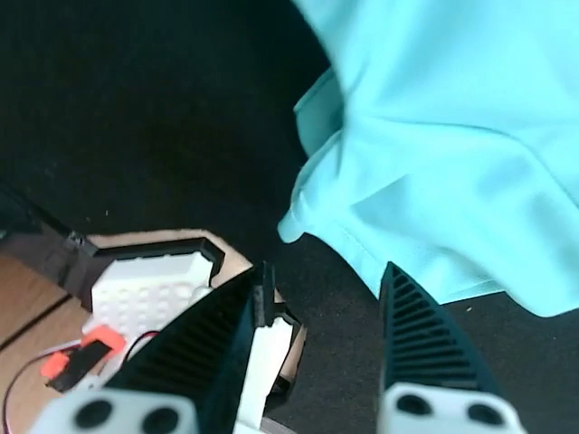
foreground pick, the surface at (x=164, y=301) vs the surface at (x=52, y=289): the surface at (x=164, y=301)
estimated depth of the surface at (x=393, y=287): 11.5cm
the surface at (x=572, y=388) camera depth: 21.9cm
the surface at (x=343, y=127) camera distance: 14.6cm
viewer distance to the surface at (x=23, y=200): 19.8cm
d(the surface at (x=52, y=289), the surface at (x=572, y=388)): 28.8cm
